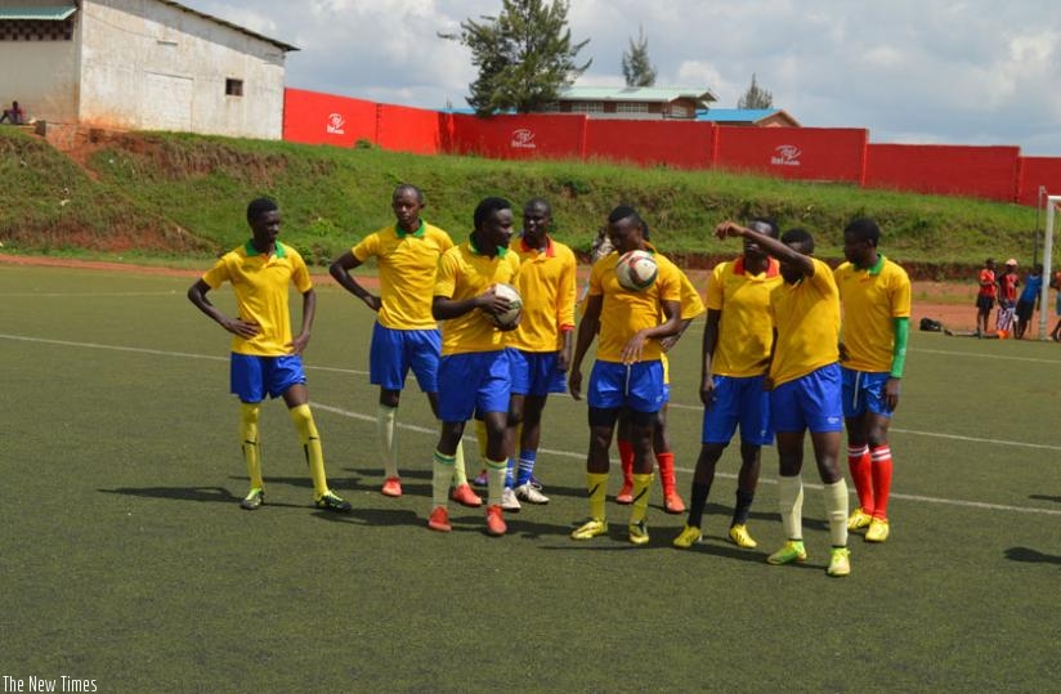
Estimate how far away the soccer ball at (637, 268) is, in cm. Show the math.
Opposite edges: (616, 270), (658, 270)
Actual span ~ 26.8 cm
Span in the image = 658 - 616 = 42 px
Focal length ~ 1310 px
Distance from the camera = focal length * actual span / span in the image = 1310 * 26.8 / 42 = 835.9 cm
